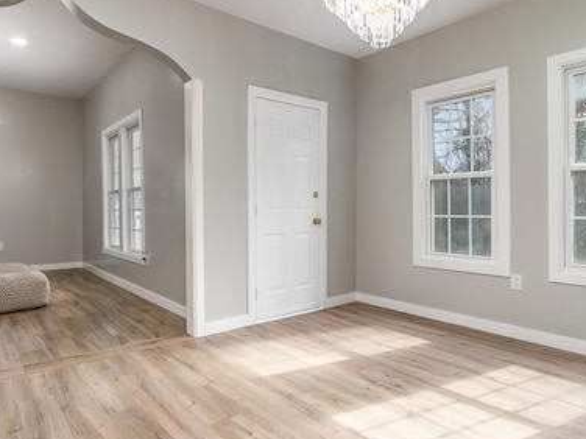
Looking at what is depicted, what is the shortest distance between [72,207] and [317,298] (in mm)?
4958

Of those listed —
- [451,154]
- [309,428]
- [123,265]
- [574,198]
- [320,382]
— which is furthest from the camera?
[123,265]

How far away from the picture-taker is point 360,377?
2.62 m

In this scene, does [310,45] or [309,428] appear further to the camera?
[310,45]

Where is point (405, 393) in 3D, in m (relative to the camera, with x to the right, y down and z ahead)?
(0.64, 1.00, 2.40)

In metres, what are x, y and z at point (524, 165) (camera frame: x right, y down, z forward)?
(1.84, -0.45, 3.27)

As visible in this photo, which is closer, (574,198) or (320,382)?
(320,382)

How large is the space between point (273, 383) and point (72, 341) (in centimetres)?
177

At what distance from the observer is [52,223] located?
6543mm

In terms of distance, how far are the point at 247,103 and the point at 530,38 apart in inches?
93.5

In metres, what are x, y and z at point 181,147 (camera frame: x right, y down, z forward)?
(-1.15, -0.75, 3.91)

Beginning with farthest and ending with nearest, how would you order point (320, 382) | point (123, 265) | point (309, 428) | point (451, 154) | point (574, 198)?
point (123, 265), point (451, 154), point (574, 198), point (320, 382), point (309, 428)

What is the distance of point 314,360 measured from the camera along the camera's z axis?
2.89m

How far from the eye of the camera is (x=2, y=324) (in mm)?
3543

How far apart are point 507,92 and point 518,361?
82.3 inches

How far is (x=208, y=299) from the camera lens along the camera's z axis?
3.37 meters

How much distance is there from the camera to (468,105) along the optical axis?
3655mm

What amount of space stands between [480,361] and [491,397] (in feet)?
1.75

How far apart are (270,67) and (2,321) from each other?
3.53m

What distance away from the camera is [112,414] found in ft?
6.79

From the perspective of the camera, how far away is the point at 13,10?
3378 mm

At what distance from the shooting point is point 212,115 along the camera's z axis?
333cm
